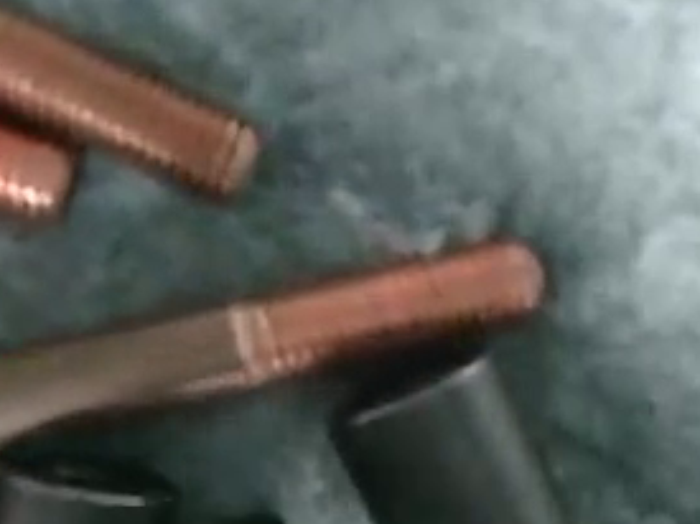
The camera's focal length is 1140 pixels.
Let me know whether the point at (314, 344) is farther from the camera than 6.6 cm.
a) No
b) Yes
Answer: b
Roughly how far is the point at (637, 372) from the point at (314, 344) in the actual scene?
a) 1.2 cm
b) 3.1 cm
c) 1.9 cm
Answer: b
please estimate depth for the point at (472, 158)
a) 10.3 cm
b) 6.5 cm
Answer: a
i need the depth for the point at (637, 372)
a) 10.5 cm
b) 22.4 cm
Answer: a
Find the depth of the point at (332, 92).
a) 10.3 cm
b) 35.8 cm
c) 19.2 cm
Answer: a
5.1 cm: is the point at (581, 62) farther than that from the camera?
a) No
b) Yes
Answer: b
How distant is the point at (332, 92) from the point at (90, 408)?
a) 2.3 cm
b) 3.5 cm
Answer: b
I want to know how far the point at (581, 62) is from the point at (472, 158).
Answer: 1.3 cm
